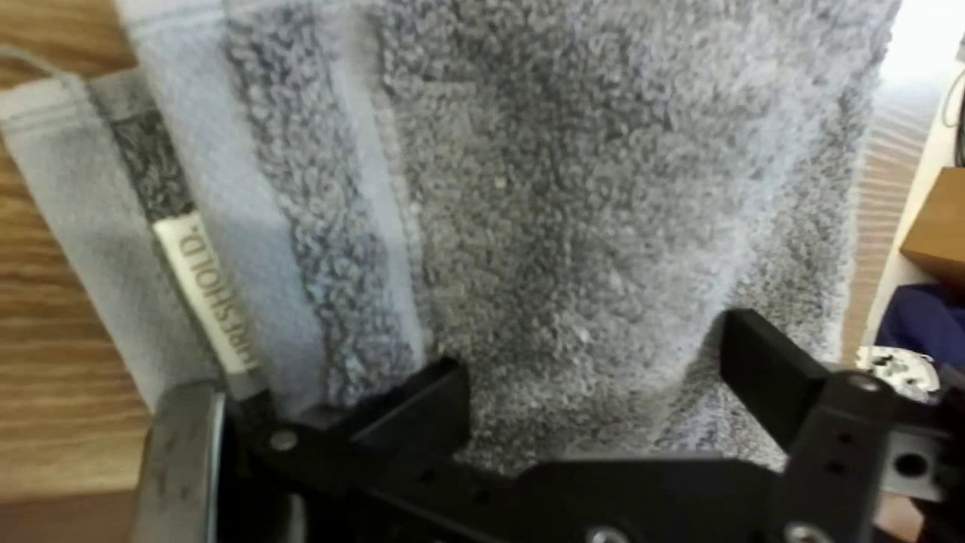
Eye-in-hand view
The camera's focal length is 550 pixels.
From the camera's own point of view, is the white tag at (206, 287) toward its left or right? Left
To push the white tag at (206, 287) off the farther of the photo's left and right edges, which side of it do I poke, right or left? Left
